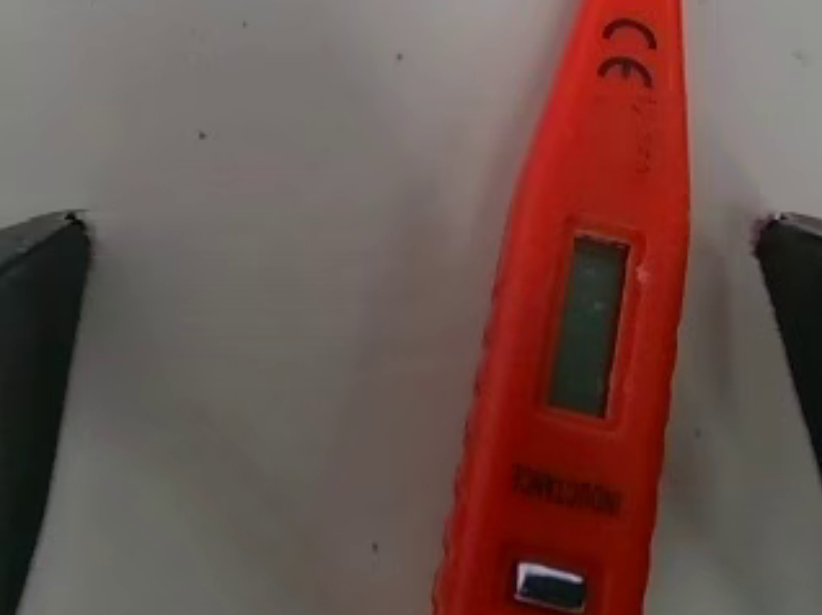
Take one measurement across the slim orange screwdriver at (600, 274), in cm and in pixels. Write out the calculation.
Real size ≈ 1.7 cm
Edges: (501, 256), (681, 290)
Size in the image = √((681 - 501)² + (290 - 256)²) = 183 px
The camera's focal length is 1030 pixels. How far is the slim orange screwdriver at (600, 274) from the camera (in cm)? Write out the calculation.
Distance = focal length × real size / size in the image = 1030 × 1.7 / 183 = 9.6 cm
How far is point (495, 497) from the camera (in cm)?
8.8
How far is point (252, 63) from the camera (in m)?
0.10
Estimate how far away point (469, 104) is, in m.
0.10
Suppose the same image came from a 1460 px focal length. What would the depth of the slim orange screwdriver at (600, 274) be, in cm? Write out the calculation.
Distance = focal length × real size / size in the image = 1460 × 1.7 / 183 = 13.6 cm
